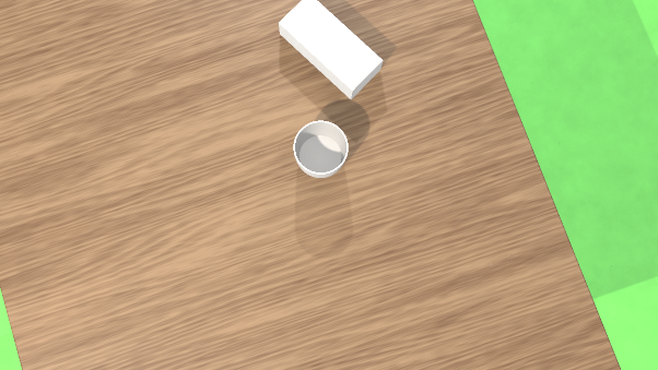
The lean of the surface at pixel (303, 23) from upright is 90°.
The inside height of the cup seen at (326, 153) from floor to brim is 5.7 cm.
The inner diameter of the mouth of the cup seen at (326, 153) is 6.9 cm.
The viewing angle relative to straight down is 10°.
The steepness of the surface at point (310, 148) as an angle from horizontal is 0°.
